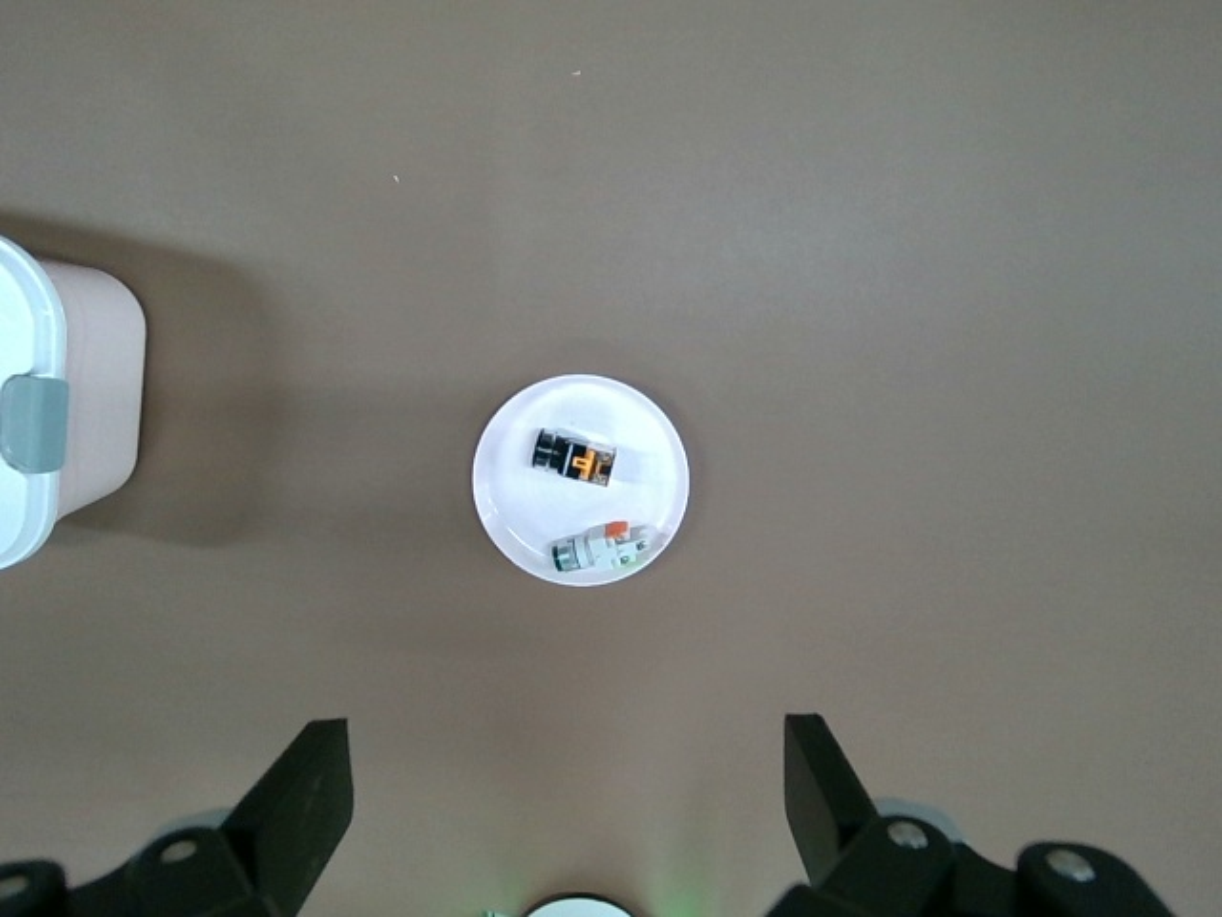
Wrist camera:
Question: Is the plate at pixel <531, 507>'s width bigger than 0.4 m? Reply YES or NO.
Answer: NO

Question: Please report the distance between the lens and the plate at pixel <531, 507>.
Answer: around 65.1 cm

